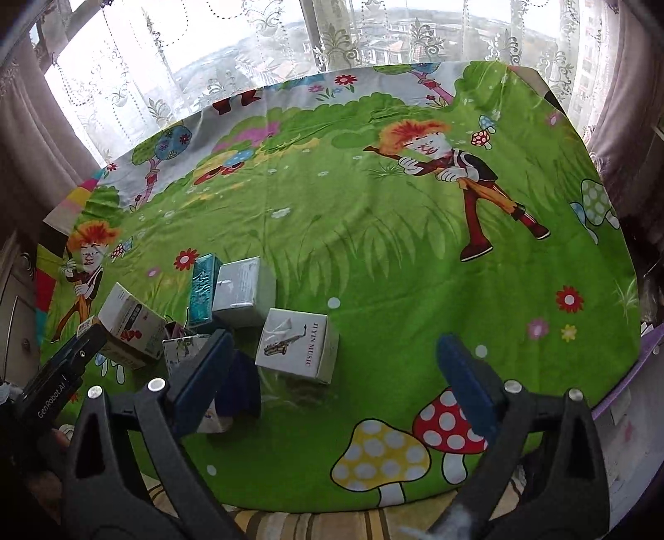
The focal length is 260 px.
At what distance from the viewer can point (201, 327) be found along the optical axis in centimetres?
17.9

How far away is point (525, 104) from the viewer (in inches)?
8.58

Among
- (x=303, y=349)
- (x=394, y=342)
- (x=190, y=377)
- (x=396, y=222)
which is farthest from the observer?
(x=396, y=222)

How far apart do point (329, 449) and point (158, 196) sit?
0.48 meters

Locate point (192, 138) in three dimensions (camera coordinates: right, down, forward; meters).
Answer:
(-0.309, -0.259, 0.443)

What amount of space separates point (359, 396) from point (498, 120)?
380 millimetres

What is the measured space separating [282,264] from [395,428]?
0.17 m

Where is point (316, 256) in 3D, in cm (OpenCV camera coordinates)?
(-1.8, -0.2, 23.0)

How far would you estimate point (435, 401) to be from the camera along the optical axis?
144 mm

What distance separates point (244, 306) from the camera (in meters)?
0.17

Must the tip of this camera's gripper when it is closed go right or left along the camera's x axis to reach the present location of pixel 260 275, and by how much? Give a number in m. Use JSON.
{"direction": "left", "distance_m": 0.059}

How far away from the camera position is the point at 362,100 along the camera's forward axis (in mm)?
397

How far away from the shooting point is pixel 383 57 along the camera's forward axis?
41.7 centimetres

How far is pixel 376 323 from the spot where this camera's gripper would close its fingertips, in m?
0.06

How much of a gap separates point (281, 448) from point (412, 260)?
0.595ft

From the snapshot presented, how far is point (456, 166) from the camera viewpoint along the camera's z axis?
0.27 m

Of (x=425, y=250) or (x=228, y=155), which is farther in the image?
(x=228, y=155)

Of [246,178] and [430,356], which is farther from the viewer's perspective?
[246,178]

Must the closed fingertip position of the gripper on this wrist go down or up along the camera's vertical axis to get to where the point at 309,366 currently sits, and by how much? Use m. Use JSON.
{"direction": "down", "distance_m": 0.026}

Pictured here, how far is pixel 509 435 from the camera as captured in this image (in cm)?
4.4

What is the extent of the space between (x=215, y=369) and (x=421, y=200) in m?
0.23

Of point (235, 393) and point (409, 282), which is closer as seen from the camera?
point (235, 393)

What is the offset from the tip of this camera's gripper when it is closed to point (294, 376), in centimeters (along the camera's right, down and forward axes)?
(-2.6, 3.4, 1.1)

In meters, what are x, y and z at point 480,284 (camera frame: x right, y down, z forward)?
(0.118, 0.021, 0.184)

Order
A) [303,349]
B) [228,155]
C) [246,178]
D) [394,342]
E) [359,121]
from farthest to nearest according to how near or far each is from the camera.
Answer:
[228,155]
[359,121]
[246,178]
[394,342]
[303,349]

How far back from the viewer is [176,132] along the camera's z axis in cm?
43.9

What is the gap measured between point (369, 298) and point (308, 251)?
0.07 meters
